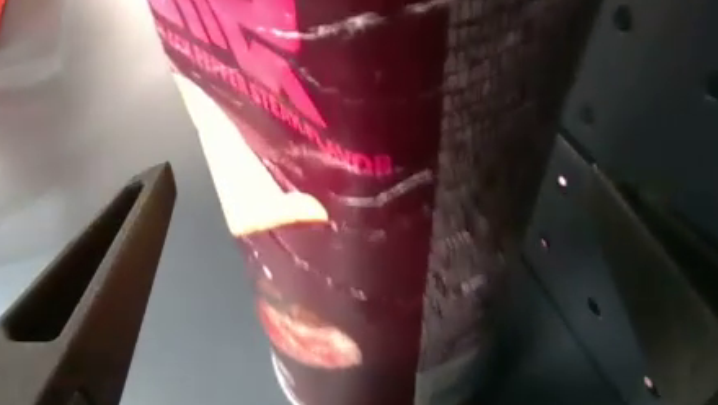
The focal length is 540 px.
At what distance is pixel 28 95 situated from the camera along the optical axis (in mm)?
280

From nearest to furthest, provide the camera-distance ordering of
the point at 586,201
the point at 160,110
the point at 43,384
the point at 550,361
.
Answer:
1. the point at 43,384
2. the point at 586,201
3. the point at 550,361
4. the point at 160,110

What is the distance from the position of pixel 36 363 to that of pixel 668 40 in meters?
0.114

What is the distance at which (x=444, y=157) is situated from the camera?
0.231 ft

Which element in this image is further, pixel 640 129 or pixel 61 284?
pixel 640 129

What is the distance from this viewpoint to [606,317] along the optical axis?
14.8 cm

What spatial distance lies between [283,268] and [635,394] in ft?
0.361

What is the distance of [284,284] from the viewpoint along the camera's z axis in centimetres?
10.1

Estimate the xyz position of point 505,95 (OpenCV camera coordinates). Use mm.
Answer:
(18, -13, 67)

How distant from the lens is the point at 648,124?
10.7cm

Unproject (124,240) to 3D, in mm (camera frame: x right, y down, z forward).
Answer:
(-41, 7, 93)

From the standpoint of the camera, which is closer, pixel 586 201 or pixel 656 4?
pixel 656 4

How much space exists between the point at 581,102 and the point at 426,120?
75 mm

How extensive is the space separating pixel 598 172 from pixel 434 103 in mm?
74

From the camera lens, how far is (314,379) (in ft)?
0.431

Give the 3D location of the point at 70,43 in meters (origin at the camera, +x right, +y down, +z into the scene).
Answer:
(-0.171, -0.095, 0.313)

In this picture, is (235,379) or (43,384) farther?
(235,379)

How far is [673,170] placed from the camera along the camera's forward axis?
105mm

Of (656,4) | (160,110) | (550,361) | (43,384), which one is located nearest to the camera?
(43,384)

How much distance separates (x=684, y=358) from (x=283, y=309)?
0.236 ft

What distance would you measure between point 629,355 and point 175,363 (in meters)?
0.138

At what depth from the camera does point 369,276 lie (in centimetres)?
8.7

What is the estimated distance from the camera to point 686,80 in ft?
0.314
